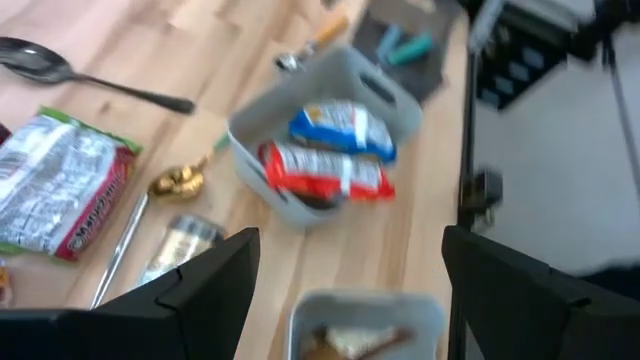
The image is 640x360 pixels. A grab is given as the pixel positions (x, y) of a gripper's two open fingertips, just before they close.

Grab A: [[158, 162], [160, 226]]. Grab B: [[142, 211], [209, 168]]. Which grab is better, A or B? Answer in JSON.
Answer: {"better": "A", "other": "blocked"}

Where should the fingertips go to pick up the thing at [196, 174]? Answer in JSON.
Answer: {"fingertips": [[165, 167], [192, 209]]}

